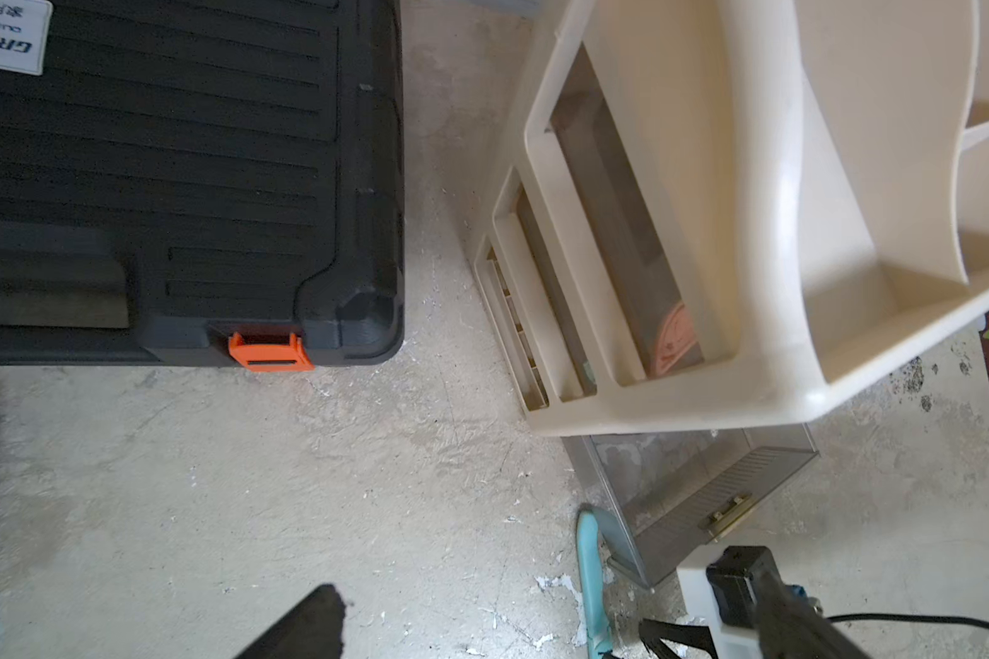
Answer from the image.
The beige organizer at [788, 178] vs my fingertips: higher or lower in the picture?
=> higher
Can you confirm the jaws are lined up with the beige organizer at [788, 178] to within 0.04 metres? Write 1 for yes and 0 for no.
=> 0
